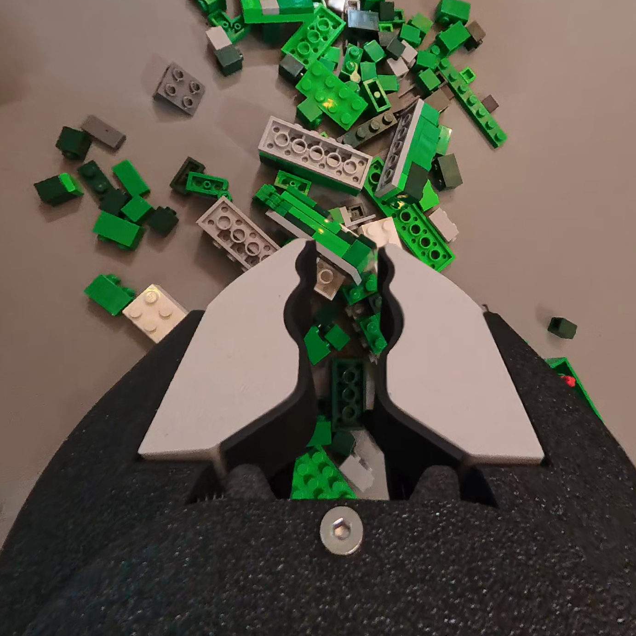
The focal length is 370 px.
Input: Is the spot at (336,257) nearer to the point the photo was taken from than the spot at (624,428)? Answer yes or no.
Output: Yes.
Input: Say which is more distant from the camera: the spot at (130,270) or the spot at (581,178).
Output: The spot at (581,178).
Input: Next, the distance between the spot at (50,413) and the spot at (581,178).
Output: 286 mm.
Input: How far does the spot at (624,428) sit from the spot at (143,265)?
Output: 262 mm.
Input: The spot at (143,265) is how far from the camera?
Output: 167 mm.
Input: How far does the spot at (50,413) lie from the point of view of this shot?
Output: 166 mm.
